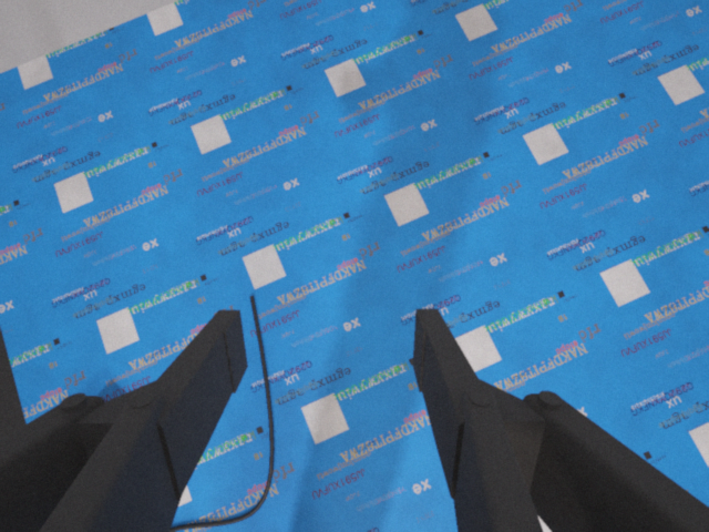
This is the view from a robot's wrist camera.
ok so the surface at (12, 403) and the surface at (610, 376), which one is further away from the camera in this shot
surface at (12, 403)
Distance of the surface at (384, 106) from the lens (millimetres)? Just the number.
420
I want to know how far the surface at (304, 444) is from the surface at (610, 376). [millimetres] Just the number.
330
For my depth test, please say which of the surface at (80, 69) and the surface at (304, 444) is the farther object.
surface at (80, 69)
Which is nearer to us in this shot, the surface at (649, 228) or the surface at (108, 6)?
surface at (649, 228)
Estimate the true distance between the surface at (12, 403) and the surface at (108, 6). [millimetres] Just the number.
1756
